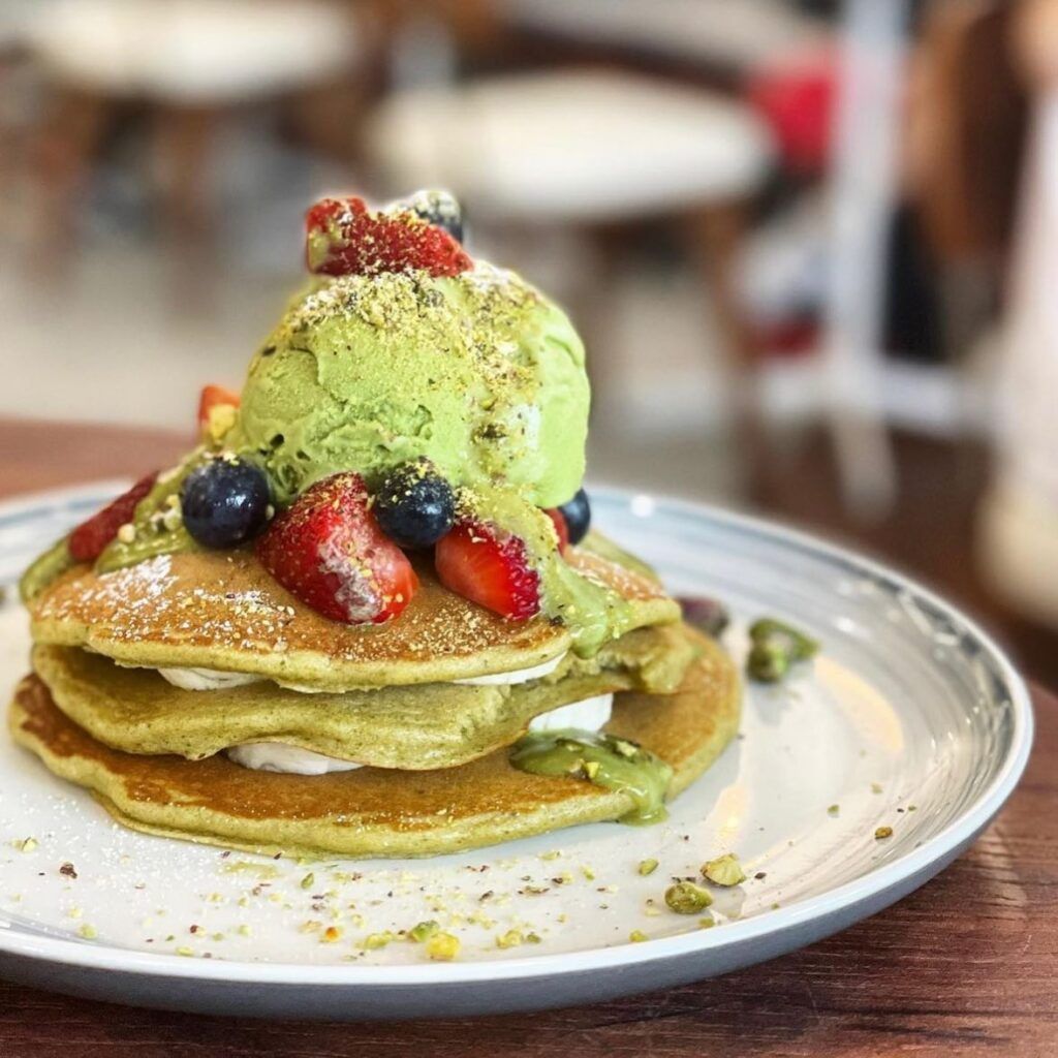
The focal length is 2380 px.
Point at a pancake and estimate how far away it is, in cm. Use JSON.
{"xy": [380, 792], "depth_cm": 41.7}
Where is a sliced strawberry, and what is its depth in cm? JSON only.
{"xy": [377, 243], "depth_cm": 44.2}
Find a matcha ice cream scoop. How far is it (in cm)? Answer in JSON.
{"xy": [422, 384], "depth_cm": 43.1}
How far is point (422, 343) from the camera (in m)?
0.43
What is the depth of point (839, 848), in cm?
40.8
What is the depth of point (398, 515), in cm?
41.4
